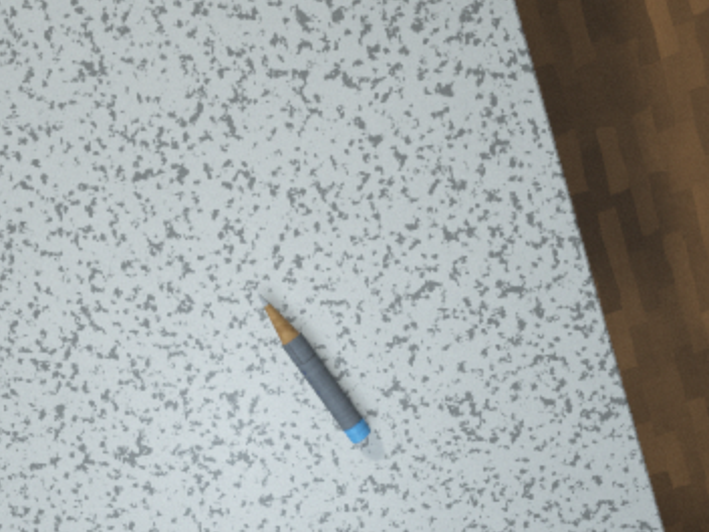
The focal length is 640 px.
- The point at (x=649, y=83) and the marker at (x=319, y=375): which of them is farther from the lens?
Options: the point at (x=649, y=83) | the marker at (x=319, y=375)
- the point at (x=649, y=83)
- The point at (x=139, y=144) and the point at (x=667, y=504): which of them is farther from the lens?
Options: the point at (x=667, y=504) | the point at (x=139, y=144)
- the point at (x=667, y=504)
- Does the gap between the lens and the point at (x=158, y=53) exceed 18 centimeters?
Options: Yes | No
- Yes
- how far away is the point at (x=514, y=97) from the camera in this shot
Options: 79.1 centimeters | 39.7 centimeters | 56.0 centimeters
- 39.7 centimeters
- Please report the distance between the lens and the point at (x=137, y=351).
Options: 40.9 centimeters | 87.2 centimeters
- 40.9 centimeters
